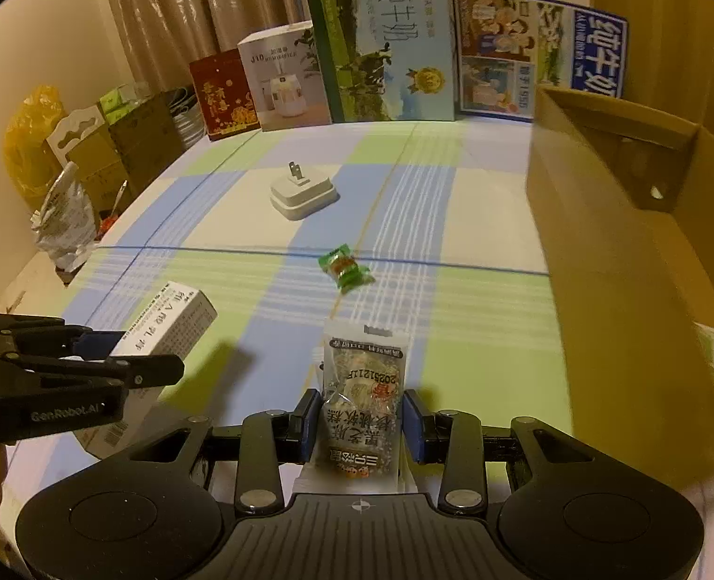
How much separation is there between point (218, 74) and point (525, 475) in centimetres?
67.2

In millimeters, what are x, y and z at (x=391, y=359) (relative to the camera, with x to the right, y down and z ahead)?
(14, 29, 142)

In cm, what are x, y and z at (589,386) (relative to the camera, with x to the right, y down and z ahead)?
(13.2, 5.2, 16.2)

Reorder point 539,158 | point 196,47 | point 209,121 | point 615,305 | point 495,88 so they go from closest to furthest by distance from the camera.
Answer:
point 615,305
point 539,158
point 495,88
point 209,121
point 196,47

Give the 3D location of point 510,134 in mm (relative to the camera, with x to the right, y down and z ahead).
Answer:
(227, -236, 455)

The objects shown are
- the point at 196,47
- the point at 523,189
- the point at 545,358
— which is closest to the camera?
the point at 545,358

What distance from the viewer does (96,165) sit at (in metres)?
0.910

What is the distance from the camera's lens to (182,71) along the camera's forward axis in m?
1.355

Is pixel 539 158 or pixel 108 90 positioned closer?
pixel 539 158

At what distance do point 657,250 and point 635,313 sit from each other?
3.1 cm

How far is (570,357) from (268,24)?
1.575m

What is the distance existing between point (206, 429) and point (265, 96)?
0.586m

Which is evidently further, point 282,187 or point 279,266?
point 282,187

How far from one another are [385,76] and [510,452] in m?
0.536

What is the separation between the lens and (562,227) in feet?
0.732

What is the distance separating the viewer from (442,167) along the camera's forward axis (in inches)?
15.80

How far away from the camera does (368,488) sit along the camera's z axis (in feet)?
0.396

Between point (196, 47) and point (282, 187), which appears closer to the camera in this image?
point (282, 187)

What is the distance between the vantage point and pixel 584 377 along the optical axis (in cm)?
17.1

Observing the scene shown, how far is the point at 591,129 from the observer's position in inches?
10.48

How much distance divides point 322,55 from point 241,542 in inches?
22.68

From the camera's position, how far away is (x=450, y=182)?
0.377m

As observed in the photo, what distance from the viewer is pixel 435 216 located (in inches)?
13.30
